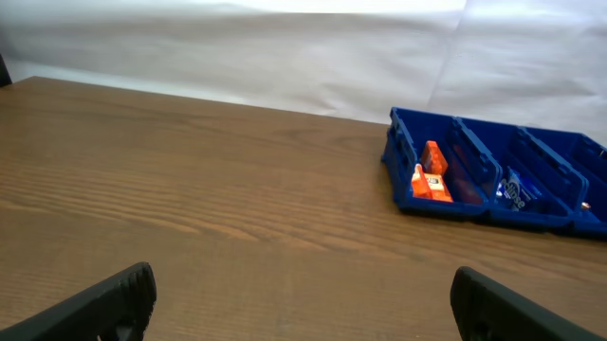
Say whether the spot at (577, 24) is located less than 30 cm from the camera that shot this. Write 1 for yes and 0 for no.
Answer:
0
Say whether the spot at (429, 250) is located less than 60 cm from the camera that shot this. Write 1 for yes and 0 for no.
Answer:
1
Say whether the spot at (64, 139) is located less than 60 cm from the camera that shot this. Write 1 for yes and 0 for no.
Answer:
1
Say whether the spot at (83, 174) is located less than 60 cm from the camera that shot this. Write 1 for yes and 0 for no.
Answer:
1
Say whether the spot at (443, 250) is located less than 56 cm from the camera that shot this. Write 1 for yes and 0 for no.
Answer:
1
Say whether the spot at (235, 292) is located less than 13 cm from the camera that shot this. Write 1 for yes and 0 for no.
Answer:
0
